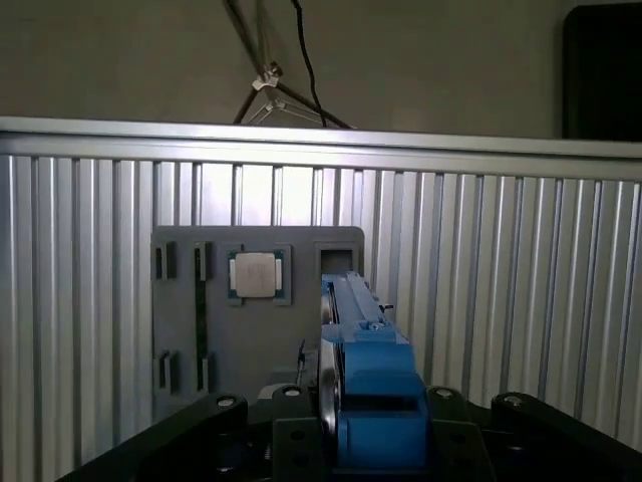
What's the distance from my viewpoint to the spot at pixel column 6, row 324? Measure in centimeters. 39.2 centimeters
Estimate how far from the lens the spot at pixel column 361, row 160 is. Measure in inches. 15.1 inches
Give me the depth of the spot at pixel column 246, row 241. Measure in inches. 14.9 inches
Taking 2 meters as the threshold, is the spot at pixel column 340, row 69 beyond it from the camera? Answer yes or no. no
